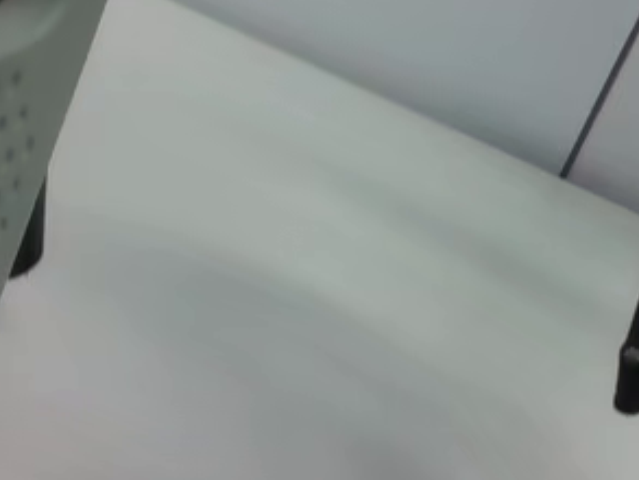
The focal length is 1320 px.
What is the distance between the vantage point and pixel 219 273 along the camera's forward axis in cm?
54.1

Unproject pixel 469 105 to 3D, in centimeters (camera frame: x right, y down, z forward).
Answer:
(9.8, -8.8, 86.8)

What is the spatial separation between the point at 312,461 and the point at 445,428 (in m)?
0.07

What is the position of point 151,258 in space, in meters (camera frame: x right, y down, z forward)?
(-0.067, 0.007, 0.530)

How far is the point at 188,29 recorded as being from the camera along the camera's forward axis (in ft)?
2.72

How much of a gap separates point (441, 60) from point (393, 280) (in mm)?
297

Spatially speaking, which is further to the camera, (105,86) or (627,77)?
(627,77)

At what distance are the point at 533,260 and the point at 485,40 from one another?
21.0cm

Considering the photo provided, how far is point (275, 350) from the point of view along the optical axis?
50.1 cm

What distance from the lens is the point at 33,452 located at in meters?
0.39

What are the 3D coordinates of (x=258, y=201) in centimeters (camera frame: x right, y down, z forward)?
(-2.9, -1.8, 62.4)

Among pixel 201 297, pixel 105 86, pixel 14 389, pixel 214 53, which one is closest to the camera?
pixel 14 389

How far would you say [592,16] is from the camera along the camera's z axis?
0.83 metres

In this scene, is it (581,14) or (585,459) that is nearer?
(585,459)

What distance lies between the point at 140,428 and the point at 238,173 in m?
0.24

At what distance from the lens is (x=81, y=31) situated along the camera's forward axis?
0.923ft

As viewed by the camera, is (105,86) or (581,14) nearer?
(105,86)

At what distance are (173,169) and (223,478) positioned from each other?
23.5 centimetres

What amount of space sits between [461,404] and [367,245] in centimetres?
12.6

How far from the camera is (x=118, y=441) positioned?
1.350 feet

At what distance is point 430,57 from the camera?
862mm

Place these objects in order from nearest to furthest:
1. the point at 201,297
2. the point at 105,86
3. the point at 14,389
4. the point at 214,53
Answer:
the point at 14,389 → the point at 201,297 → the point at 105,86 → the point at 214,53

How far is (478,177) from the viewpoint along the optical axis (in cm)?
78.5
